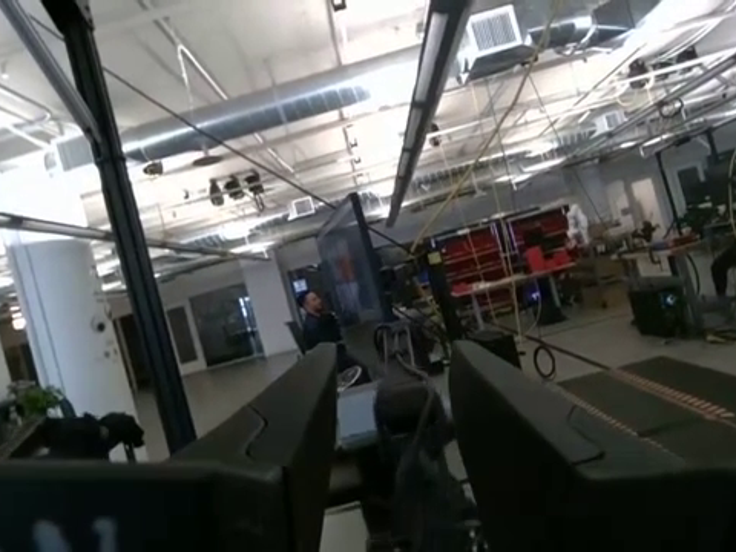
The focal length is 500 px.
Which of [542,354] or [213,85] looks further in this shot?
[542,354]

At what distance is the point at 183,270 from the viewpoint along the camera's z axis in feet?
16.700

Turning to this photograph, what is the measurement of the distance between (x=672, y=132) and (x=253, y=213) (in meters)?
4.327

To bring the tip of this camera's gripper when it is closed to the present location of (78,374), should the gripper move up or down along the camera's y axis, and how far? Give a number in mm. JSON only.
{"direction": "down", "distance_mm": 710}

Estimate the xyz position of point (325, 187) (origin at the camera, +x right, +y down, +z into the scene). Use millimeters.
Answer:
(-452, -931, 5237)

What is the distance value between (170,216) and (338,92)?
2451mm

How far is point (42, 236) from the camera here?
3.565 meters

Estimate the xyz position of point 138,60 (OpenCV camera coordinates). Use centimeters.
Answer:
(-139.7, -131.2, 295.0)

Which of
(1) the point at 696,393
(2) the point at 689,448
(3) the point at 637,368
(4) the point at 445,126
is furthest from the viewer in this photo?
(4) the point at 445,126

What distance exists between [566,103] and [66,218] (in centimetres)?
467.9

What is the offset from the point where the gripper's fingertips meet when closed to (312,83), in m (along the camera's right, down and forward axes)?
(-0.392, -1.331, 3.256)

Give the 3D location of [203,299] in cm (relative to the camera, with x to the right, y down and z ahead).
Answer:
(-171.2, 24.6, 507.3)

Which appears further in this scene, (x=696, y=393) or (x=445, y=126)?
(x=445, y=126)

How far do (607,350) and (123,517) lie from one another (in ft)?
16.964

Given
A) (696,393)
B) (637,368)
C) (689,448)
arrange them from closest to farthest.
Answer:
(689,448), (696,393), (637,368)

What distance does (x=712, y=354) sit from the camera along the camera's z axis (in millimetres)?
3803

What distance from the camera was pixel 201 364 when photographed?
499.9 centimetres

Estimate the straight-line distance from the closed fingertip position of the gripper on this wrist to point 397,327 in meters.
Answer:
0.669

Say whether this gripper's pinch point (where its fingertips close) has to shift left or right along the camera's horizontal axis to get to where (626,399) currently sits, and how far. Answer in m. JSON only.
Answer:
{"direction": "right", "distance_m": 1.739}

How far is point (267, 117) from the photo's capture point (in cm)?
345.3

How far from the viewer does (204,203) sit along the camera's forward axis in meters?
5.004

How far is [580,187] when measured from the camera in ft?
17.449

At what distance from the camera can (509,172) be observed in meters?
5.362

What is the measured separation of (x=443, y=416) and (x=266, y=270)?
15.461 ft

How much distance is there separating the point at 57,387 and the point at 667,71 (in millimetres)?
6011

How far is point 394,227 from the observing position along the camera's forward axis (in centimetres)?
540.3

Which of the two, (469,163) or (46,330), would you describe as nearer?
(46,330)
